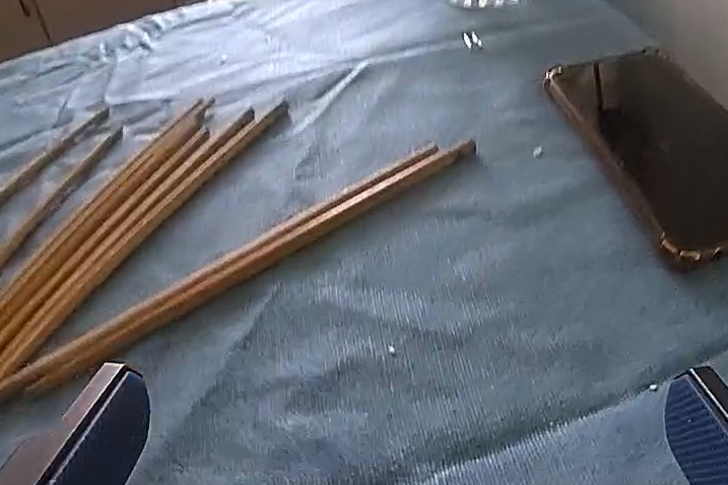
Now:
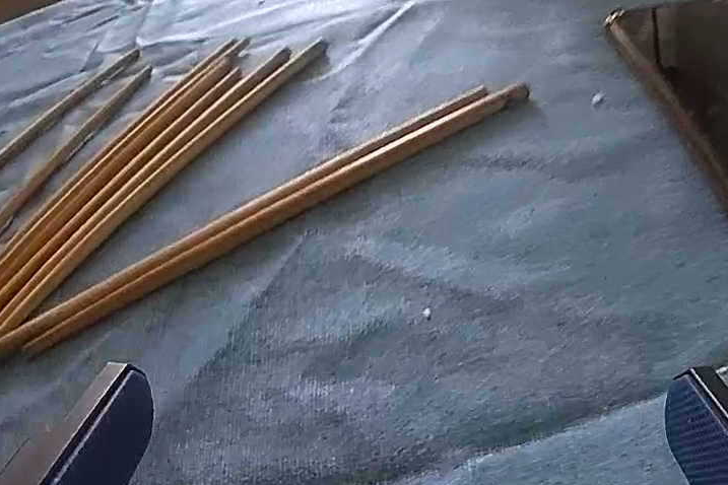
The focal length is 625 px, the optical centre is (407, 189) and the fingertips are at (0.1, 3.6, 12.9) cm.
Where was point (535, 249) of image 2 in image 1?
[485, 289]
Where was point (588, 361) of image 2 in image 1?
[535, 384]
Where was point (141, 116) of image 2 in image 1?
[117, 173]
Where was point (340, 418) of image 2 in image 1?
[321, 443]
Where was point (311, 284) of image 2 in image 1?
[287, 328]
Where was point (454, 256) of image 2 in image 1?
[413, 299]
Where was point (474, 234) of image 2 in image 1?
[431, 278]
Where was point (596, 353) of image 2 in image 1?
[542, 377]
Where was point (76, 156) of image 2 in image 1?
[57, 211]
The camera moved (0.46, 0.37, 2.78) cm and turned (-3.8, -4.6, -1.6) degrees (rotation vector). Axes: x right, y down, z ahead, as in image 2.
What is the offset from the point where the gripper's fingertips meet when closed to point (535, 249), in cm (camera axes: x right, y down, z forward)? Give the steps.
In image 1: (485, 289)
Lens distortion: small
Corrected for the turn = (485, 289) rotated by (3.8, 4.6, 1.6) degrees = (533, 251)
Parallax in x = 533 - 535 = -2 px, too small to triangulate
Depth by eye: about 20.3 cm
Right of the camera = (x - centre x) * depth / focal length = (535 - 407) * 20.3 / 625 = 4.2 cm
Down from the camera = (y - centre y) * depth / focal length = (249 - 189) * 20.3 / 625 = 1.9 cm
From the fingertips = (right, down, depth) - fingertips = (4.2, 1.9, 20.3) - (0.1, 3.6, 12.9) = (4.1, -1.7, 7.4) cm
Between the fingers? no
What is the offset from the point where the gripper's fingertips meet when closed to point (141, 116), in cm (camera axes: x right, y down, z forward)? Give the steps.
In image 1: (117, 173)
Lens distortion: too large to triangulate
Depth by eye: about 30.4 cm
Right of the camera: about -13.9 cm
Down from the camera: about -3.8 cm
From the fingertips = (right, down, depth) - fingertips = (-13.9, -3.8, 30.4) - (0.1, 3.6, 12.9) = (-14.0, -7.4, 17.5) cm
Between the fingers? no
